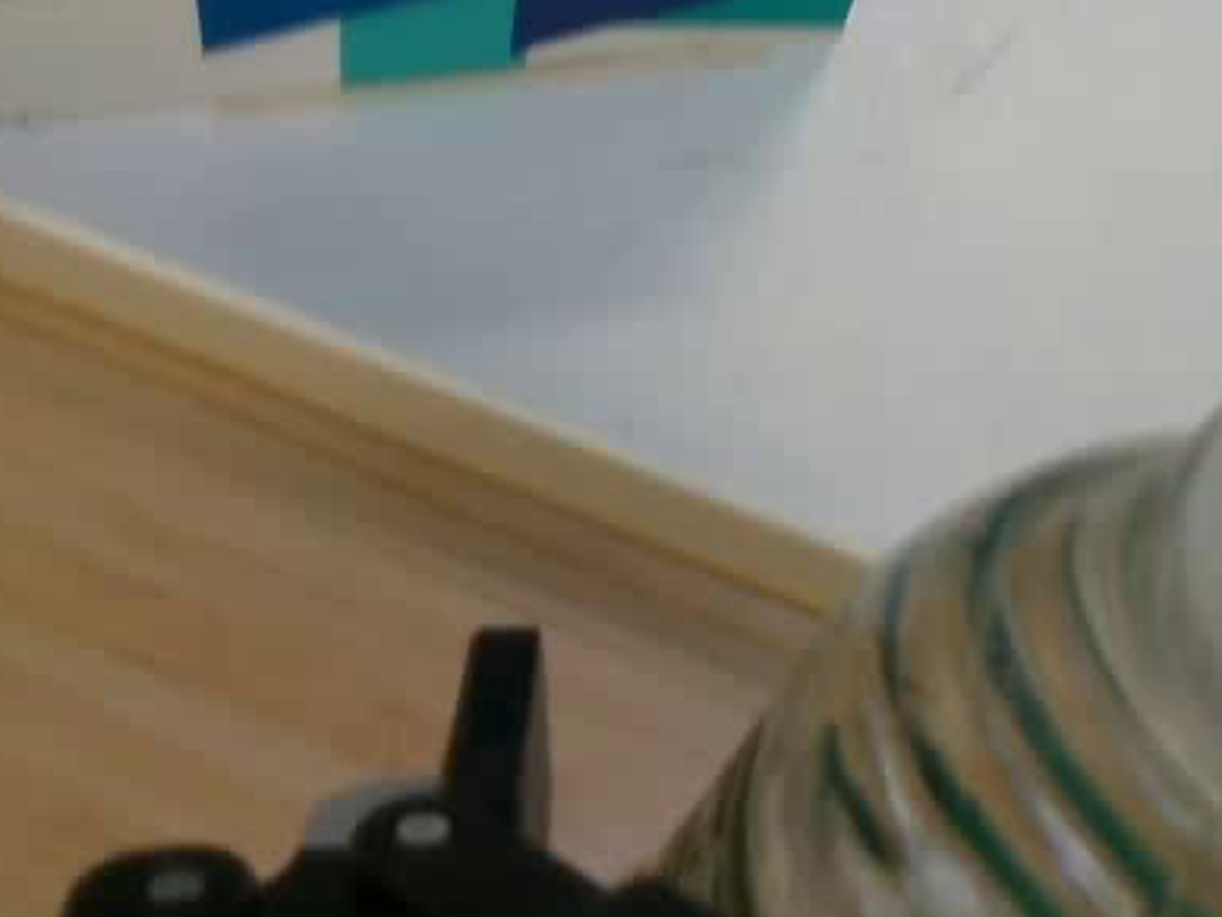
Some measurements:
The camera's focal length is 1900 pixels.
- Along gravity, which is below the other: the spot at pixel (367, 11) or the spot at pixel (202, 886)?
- The spot at pixel (367, 11).
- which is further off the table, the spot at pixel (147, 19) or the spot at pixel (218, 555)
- The spot at pixel (147, 19).
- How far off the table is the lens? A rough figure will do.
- 287 mm.
